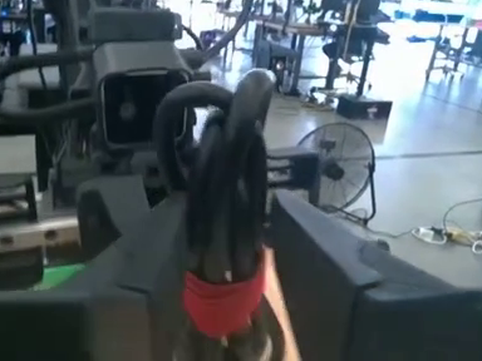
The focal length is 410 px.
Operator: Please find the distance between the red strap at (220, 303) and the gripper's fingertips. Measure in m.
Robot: Estimated at 0.033 m.
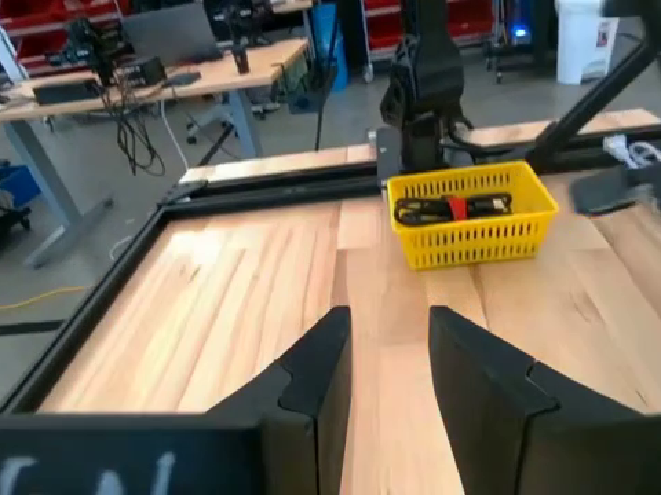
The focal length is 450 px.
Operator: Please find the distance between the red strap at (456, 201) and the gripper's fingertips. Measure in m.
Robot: Estimated at 0.350 m.
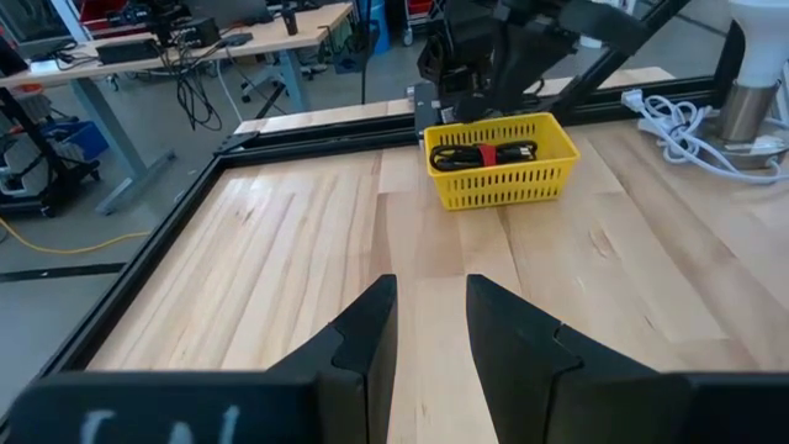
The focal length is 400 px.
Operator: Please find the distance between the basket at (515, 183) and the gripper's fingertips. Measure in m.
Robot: Estimated at 0.333 m.
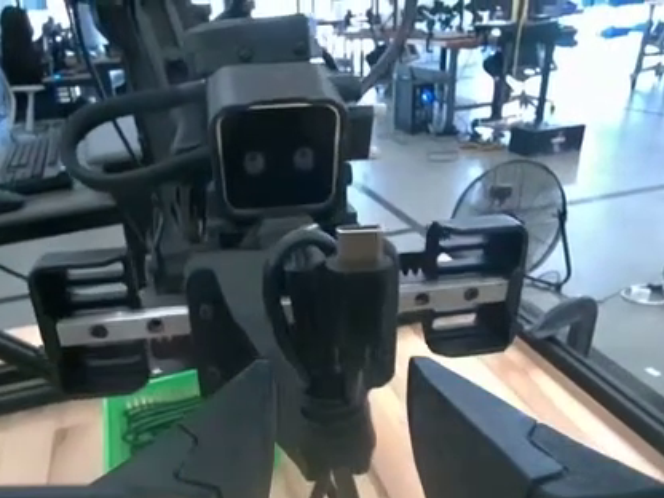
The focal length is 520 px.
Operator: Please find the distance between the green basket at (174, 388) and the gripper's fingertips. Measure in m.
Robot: Estimated at 0.410 m.
